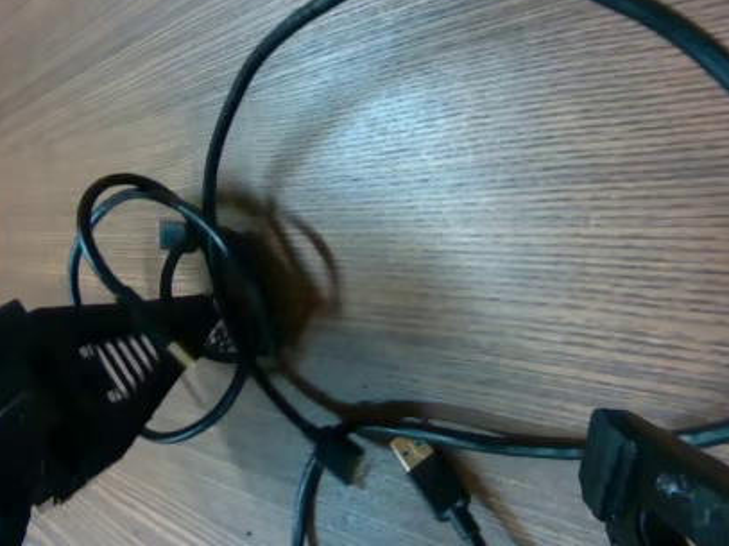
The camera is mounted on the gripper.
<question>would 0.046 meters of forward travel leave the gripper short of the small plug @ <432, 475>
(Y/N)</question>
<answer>Y.</answer>
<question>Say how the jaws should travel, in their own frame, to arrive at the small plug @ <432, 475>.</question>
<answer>0.039 meters to the right / 0.096 meters down / 0.078 meters forward.</answer>
